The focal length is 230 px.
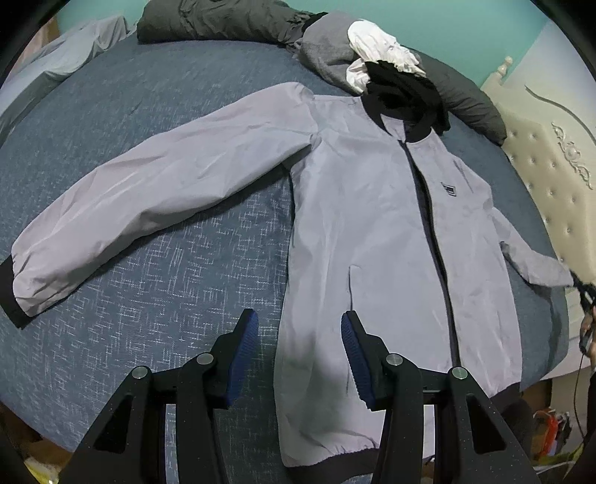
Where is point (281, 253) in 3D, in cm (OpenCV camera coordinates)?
(-1.8, -0.1, 24.9)

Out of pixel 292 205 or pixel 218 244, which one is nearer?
pixel 218 244

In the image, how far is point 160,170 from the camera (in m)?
0.221

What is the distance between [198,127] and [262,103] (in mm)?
106

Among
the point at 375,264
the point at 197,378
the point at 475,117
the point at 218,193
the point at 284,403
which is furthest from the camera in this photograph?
the point at 475,117

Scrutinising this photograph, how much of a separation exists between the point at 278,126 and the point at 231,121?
6.8 centimetres

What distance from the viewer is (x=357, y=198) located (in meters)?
0.306

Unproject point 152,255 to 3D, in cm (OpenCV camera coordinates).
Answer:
(-14.9, 0.1, 20.4)

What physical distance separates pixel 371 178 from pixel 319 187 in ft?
0.403

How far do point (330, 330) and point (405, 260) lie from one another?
0.148m

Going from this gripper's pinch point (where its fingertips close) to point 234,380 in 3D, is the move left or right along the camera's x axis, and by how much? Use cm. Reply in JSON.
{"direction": "left", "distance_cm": 2.3}

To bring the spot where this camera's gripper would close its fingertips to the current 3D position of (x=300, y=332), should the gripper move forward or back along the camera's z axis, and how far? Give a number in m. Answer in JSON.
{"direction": "forward", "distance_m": 0.070}

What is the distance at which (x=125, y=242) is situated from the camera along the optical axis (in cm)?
18.5

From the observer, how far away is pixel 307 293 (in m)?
0.212

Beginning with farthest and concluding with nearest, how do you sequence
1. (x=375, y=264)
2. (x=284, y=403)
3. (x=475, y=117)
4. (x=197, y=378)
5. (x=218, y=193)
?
(x=475, y=117) > (x=375, y=264) > (x=218, y=193) > (x=284, y=403) > (x=197, y=378)

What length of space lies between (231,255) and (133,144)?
0.817ft

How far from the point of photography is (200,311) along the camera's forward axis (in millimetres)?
200

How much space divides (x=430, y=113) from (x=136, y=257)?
2.207ft

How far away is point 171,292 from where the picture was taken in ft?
0.647

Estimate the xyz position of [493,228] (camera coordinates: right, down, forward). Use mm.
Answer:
(442, -59, 387)

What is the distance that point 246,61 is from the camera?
0.437 meters

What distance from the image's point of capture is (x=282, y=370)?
18.7 cm

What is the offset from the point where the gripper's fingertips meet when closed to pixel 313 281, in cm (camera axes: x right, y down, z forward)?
(1.4, -1.0, 8.7)

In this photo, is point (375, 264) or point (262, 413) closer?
point (262, 413)

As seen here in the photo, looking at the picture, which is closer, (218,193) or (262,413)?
(262,413)

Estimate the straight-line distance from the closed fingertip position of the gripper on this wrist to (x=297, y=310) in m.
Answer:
0.077

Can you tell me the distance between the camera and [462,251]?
33.3 centimetres
